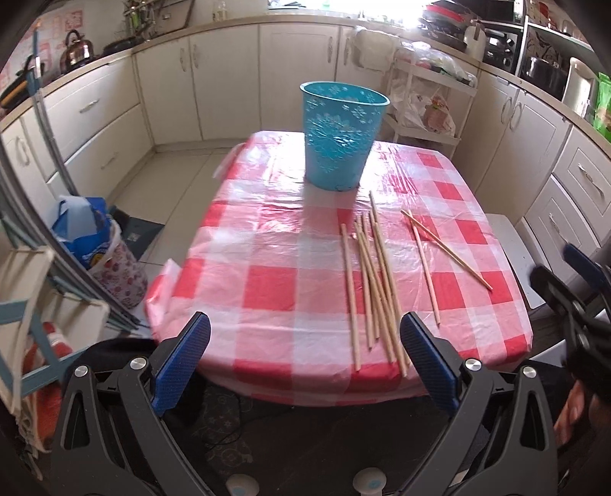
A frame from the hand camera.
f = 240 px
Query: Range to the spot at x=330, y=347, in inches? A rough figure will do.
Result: I'd say 9 inches.
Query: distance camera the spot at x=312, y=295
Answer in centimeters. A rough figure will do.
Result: I'd estimate 26 centimeters.
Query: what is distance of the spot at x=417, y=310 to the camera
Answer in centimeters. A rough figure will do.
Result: I'd say 25 centimeters.
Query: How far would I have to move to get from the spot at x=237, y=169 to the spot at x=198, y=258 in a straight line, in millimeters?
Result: My estimate is 203 millimeters.
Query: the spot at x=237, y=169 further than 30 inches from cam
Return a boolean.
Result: False
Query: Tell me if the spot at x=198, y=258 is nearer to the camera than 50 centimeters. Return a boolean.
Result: True
